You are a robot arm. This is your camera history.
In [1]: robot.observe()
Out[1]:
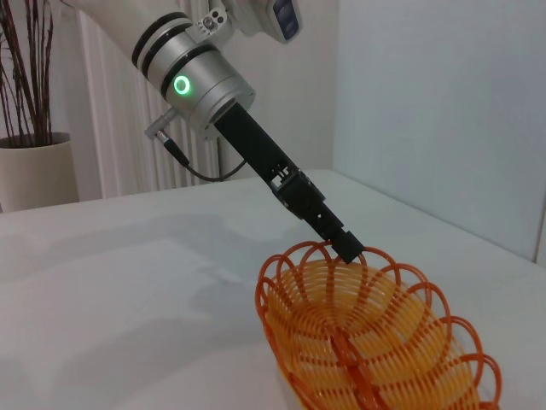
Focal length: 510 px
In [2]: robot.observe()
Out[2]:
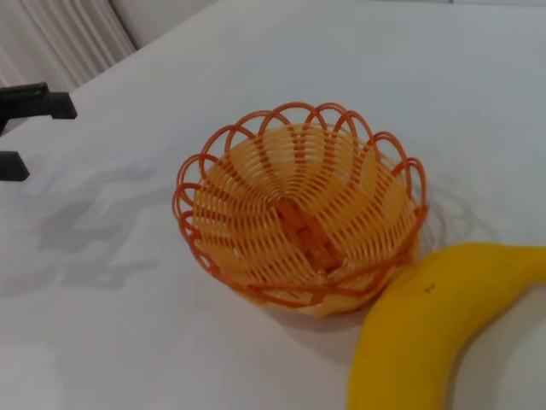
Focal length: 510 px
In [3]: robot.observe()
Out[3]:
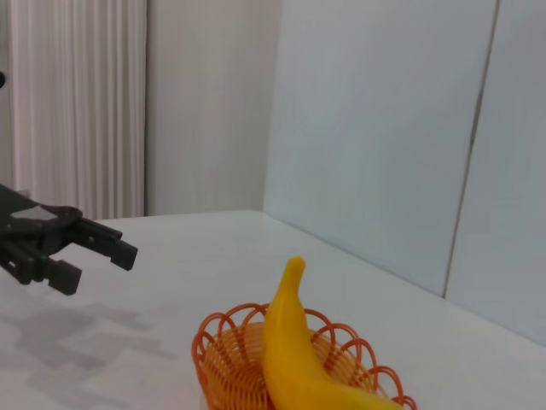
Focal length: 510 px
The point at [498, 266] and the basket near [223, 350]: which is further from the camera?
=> the point at [498, 266]
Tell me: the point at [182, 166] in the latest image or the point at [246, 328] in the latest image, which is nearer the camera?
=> the point at [246, 328] in the latest image
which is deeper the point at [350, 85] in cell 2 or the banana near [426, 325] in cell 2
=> the point at [350, 85] in cell 2
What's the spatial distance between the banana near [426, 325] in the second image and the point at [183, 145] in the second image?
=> approx. 309 millimetres
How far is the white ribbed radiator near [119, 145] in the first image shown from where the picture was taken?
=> approx. 1950 millimetres
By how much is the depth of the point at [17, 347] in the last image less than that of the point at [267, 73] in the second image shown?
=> 113 millimetres
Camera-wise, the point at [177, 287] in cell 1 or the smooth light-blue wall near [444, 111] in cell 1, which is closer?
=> the point at [177, 287] in cell 1
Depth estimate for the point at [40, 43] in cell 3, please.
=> approx. 1701 millimetres
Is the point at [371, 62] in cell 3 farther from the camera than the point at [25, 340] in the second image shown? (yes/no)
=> yes
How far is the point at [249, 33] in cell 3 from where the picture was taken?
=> approx. 1273 millimetres
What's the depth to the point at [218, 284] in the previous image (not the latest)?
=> approx. 303 millimetres
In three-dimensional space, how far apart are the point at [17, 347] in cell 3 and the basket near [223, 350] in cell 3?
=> approx. 168 millimetres
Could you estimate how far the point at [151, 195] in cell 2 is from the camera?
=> approx. 413 millimetres
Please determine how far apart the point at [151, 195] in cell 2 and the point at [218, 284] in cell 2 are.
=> approx. 140 millimetres
